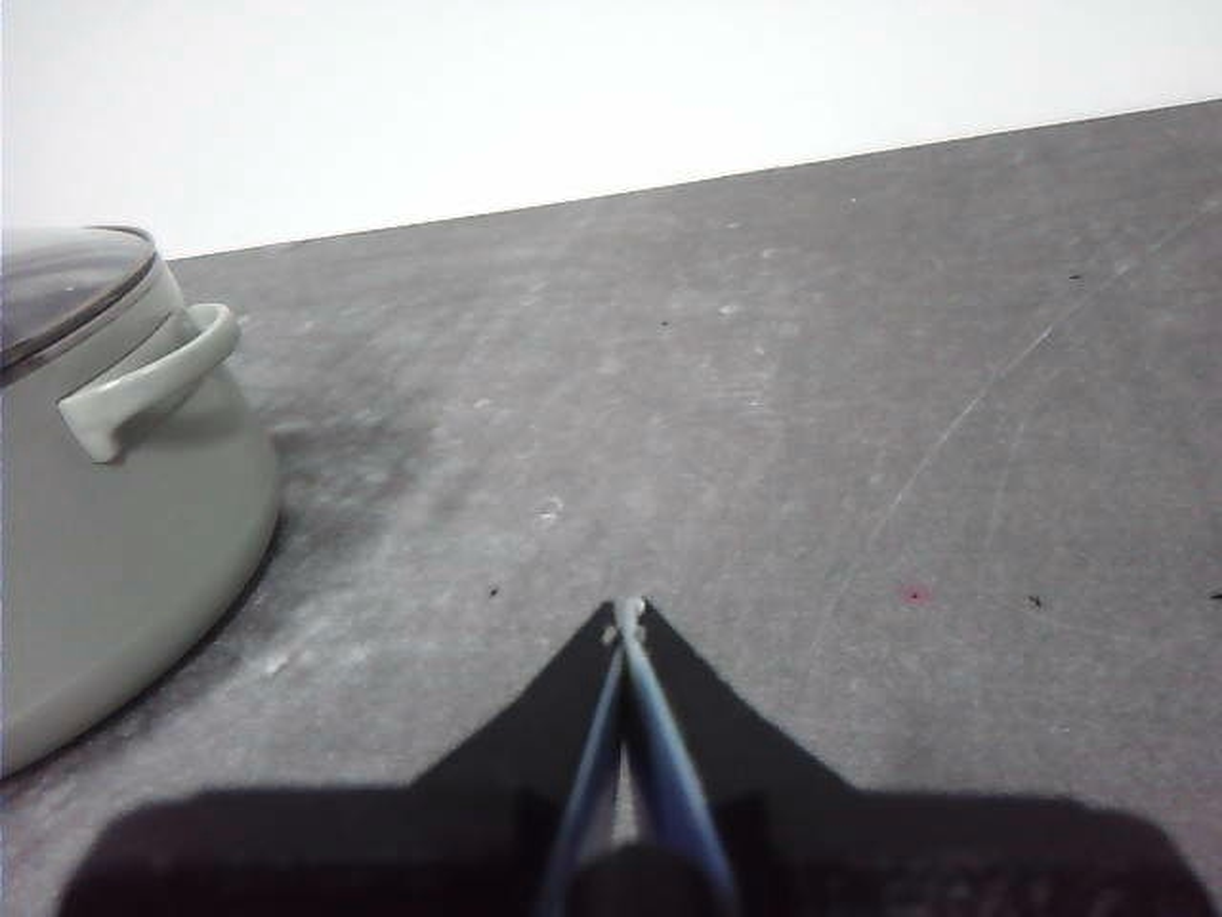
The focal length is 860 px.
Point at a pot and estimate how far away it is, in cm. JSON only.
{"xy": [142, 501], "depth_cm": 30.1}
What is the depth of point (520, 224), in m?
0.754
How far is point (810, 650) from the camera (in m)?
0.282
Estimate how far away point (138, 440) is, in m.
0.299
